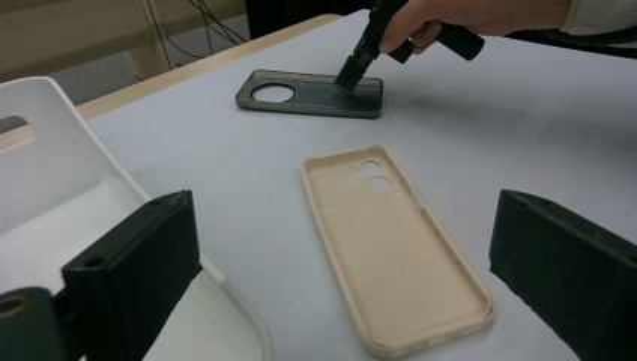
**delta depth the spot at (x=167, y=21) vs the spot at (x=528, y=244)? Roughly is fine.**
144 cm

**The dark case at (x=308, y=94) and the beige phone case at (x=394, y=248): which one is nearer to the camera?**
The beige phone case

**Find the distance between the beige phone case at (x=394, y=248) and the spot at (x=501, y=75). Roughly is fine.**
32 cm

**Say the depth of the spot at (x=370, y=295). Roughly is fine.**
20 cm

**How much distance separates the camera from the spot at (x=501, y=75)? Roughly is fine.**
41 cm

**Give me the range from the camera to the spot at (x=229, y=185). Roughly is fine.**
28 cm

